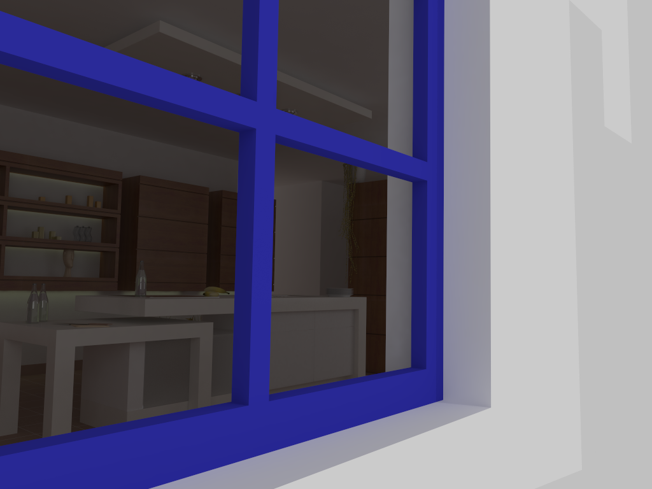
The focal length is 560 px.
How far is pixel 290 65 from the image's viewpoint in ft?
13.6

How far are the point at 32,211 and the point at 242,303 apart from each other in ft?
17.7

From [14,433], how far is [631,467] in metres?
3.20

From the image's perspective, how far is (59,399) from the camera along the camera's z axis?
2861mm

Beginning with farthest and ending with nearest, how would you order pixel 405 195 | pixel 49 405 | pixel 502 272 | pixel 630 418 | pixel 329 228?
pixel 329 228
pixel 49 405
pixel 630 418
pixel 405 195
pixel 502 272

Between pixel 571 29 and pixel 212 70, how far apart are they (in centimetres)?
302

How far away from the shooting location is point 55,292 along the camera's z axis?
5.52 meters

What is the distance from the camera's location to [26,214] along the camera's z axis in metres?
5.27

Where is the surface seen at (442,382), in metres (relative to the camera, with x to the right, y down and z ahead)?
(0.19, 0.23, 0.95)

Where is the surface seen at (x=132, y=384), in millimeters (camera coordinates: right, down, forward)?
(-1128, 813, 3284)

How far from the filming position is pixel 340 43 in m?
3.75

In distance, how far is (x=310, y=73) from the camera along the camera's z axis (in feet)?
14.1

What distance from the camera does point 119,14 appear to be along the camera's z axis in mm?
3393

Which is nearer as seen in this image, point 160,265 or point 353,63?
point 353,63

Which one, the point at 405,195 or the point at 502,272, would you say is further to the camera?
the point at 405,195

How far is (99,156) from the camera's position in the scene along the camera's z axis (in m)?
5.92

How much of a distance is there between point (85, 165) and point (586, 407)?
18.3ft

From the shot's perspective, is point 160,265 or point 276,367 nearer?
point 276,367

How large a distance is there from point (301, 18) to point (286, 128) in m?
2.99

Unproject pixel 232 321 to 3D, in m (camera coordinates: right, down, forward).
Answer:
(-0.70, 0.57, 4.23)

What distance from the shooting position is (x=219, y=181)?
715 cm

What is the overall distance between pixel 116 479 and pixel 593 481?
120cm

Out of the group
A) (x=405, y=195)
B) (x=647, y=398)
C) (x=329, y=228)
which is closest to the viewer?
(x=405, y=195)
